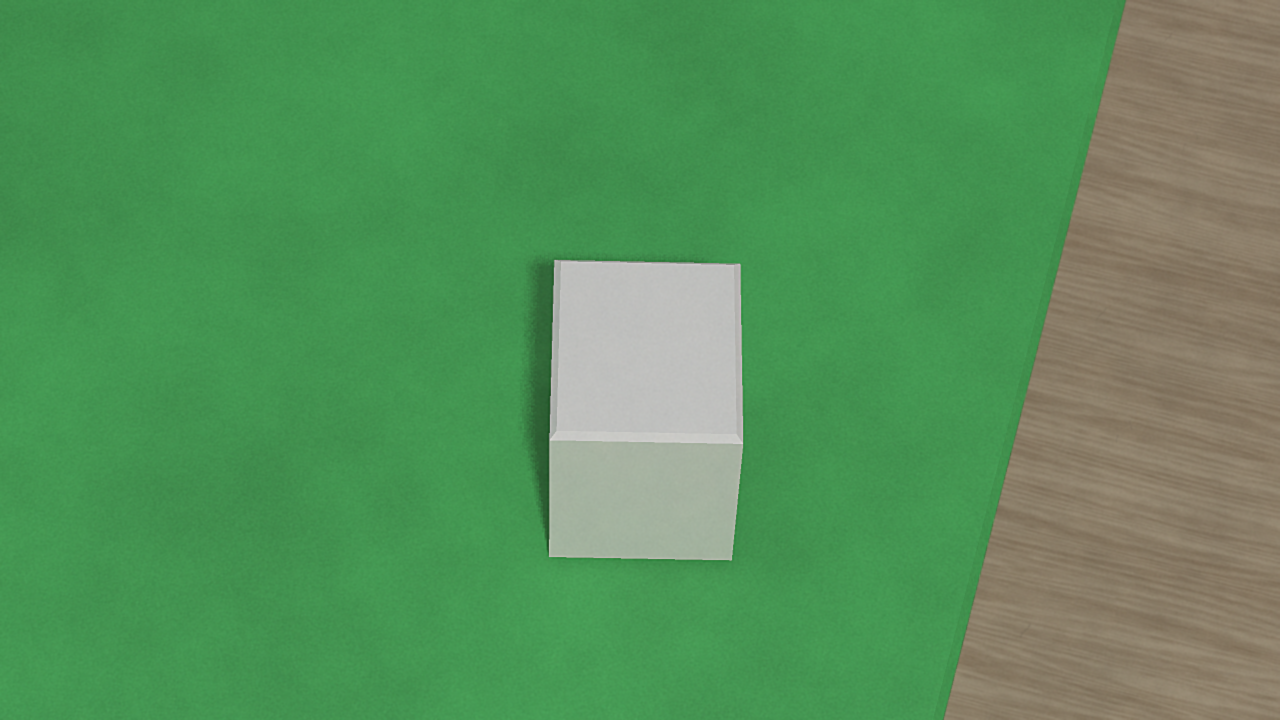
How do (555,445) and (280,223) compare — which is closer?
(555,445)

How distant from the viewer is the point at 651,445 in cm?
62.7

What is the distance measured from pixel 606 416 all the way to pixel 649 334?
23 mm

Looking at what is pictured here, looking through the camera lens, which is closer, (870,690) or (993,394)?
(870,690)

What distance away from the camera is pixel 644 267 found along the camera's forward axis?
0.65 meters

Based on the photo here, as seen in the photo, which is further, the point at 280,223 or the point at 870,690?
the point at 280,223

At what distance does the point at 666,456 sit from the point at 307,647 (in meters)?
0.09

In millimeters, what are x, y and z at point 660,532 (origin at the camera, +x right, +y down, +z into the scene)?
(4, 37, 655)

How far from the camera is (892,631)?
657mm

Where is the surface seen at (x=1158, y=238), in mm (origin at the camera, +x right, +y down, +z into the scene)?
(275, -65, 1607)

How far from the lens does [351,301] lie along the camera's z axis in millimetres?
703

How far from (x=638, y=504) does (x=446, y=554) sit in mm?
48

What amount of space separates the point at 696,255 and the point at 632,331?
0.254ft

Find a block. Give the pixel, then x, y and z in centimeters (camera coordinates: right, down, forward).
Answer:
(645, 410), at (0.1, 1.0, 62.8)

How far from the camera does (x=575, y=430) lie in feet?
2.05

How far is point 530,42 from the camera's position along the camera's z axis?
75.0cm

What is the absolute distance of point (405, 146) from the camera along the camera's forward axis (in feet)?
2.40

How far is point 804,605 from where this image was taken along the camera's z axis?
0.66 meters
